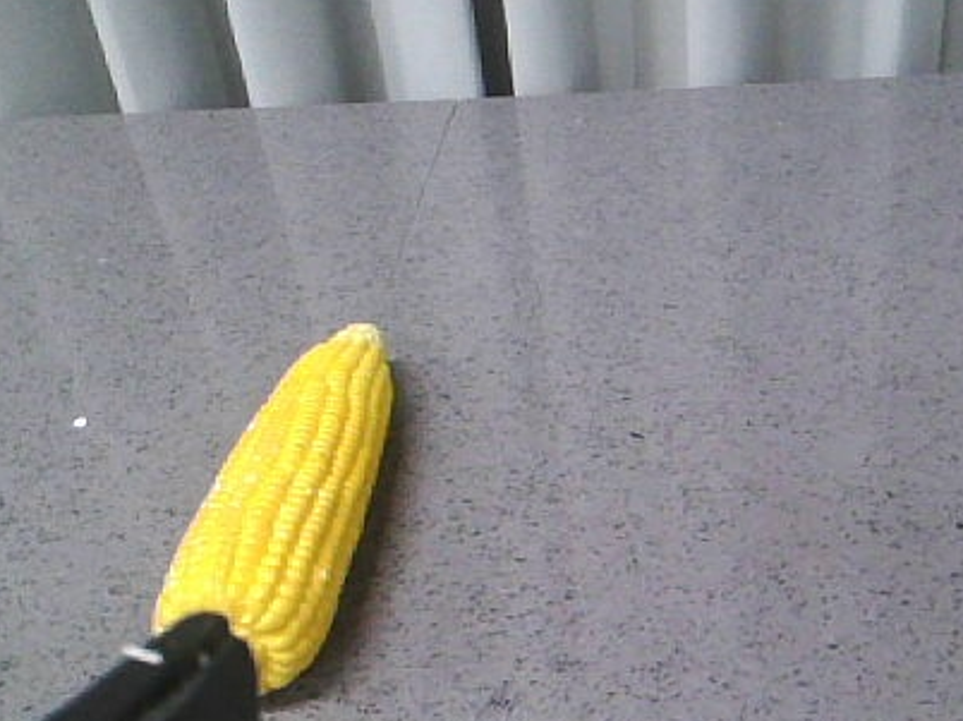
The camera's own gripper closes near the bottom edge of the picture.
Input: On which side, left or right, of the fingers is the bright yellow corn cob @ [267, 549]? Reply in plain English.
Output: Left, I think.
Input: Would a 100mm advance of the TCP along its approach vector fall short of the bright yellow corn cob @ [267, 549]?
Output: Yes.
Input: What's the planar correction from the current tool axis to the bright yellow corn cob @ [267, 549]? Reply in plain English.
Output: Move the gripper 109mm left and 105mm down.
